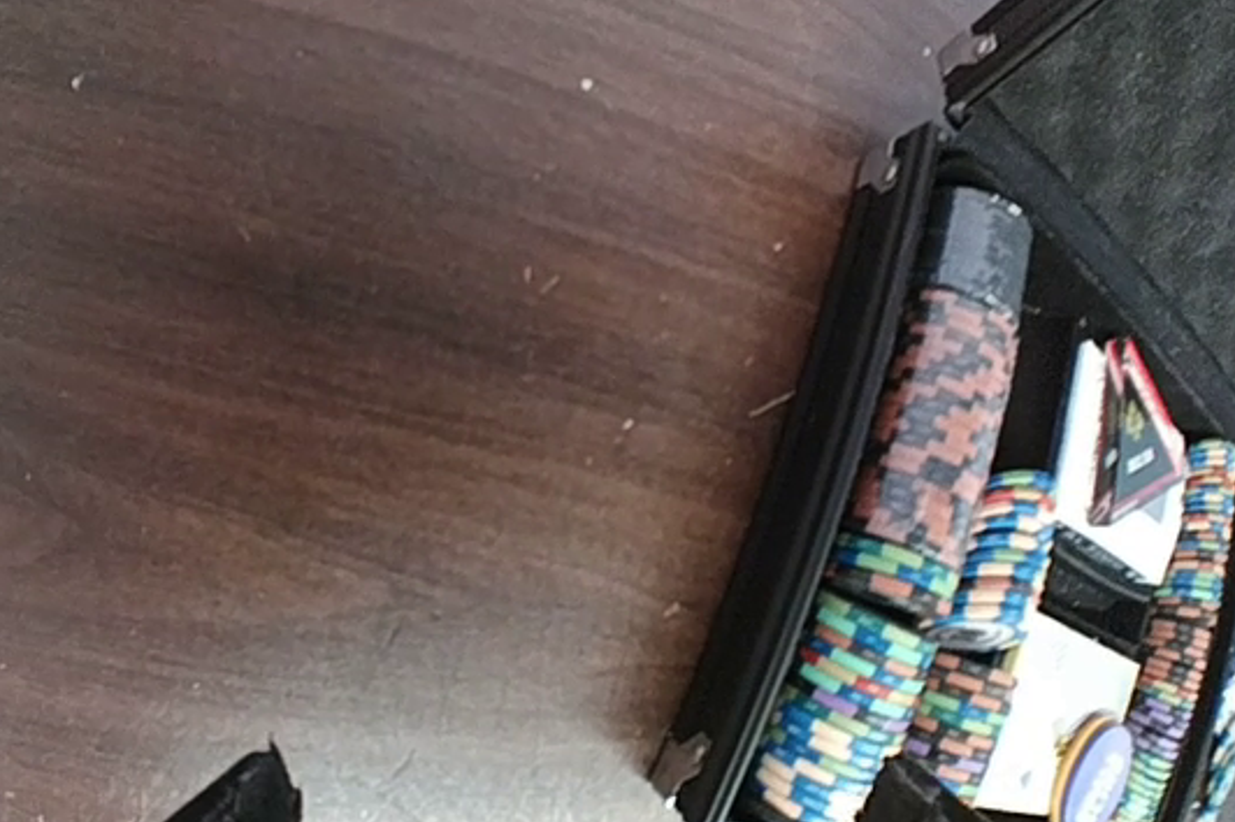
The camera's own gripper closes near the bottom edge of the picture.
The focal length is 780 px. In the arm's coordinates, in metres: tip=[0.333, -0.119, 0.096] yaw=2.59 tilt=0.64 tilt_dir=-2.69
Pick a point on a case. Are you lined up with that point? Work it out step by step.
Case: pixel (1120, 98)
Spot straight below the gripper: (439, 662)
Gap right in the image ≈ 0.184 m
Gap up in the image ≈ 0.154 m
Image right, in the arm's axes = (cos(yaw), sin(yaw)) = (cos(2.59), sin(2.59)) = (-0.852, 0.524)
Image up, in the arm's axes = (-sin(yaw), cos(yaw)) = (-0.524, -0.852)
Move = gap right * image right + gap up * image up = 0.184 * (-0.852, 0.524) + 0.154 * (-0.524, -0.852) = (-0.237, -0.035) m
New position = tip + move = (0.333, -0.119) + (-0.237, -0.035) = (0.096, -0.154) m
Distance to move = sqrt((-0.237)^2 + (-0.035)^2) = 0.240 m
Lined up (within 0.02 m)? 0.240 >= 0.02, so no
